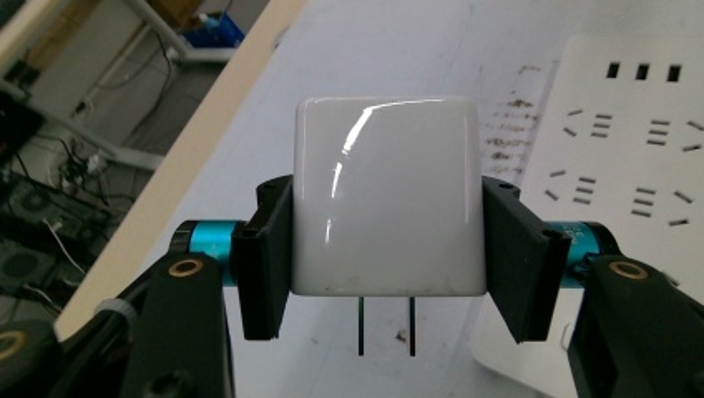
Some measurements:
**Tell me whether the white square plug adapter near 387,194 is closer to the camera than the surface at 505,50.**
Yes

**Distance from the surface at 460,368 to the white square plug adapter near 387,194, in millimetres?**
161 millimetres

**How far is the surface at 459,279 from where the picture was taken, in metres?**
0.079 metres

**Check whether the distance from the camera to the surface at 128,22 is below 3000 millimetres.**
Yes

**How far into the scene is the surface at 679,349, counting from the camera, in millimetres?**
50 millimetres

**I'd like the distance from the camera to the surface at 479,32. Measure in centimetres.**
30.0 centimetres

